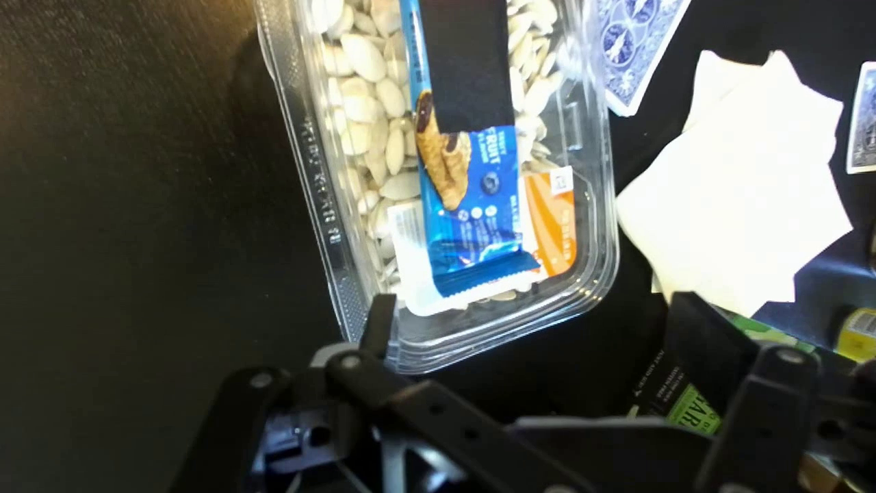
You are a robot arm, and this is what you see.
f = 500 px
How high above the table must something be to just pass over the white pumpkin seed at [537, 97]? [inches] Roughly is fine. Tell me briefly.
It reaches 2 inches.
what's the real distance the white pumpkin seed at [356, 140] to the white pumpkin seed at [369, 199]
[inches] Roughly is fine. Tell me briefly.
About 1 inch, straight-line.
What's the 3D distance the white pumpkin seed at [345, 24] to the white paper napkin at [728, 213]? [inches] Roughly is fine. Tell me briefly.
It comes to 12 inches.
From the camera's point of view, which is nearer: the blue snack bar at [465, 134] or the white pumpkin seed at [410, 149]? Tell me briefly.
Closer: the blue snack bar
